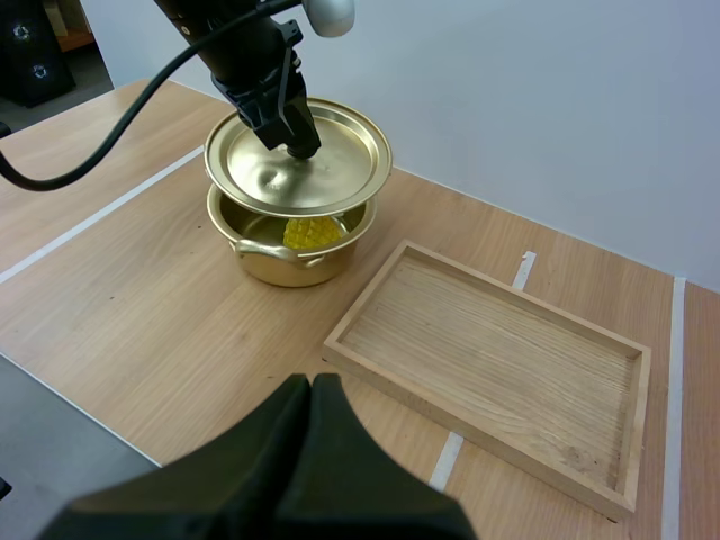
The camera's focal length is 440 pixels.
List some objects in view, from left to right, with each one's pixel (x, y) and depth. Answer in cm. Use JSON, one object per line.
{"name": "gold pot", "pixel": [255, 239], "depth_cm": 47.1}
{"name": "yellow corn", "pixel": [315, 232], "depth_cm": 42.1}
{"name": "wooden tray", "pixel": [558, 396], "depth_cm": 37.6}

